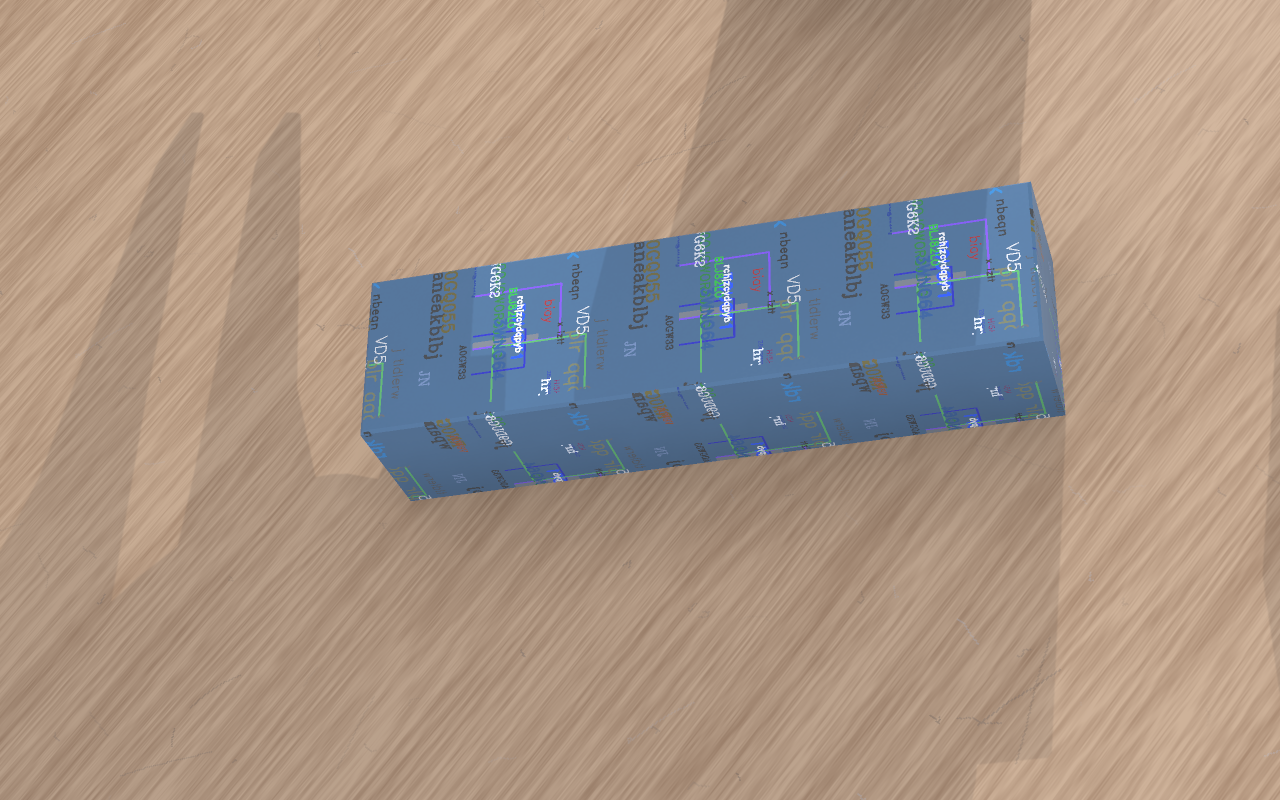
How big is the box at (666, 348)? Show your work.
True size ≈ 17.9 cm
Edge pixels: (364, 388), (1055, 297)
Size in the image = √((1055 − 364)² + (388 − 297)²) = 697 px
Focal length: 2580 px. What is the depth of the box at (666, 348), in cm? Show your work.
Distance from the camera = focal length × true size ÷ size in the image = 2580 × 17.9 ÷ 697 = 66.3 cm
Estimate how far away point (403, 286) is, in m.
0.69
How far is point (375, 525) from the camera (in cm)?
69.8
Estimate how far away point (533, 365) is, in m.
0.66
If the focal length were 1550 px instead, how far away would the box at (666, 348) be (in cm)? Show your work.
Distance from the camera = focal length × true size ÷ size in the image = 1550 × 17.9 ÷ 697 = 39.8 cm
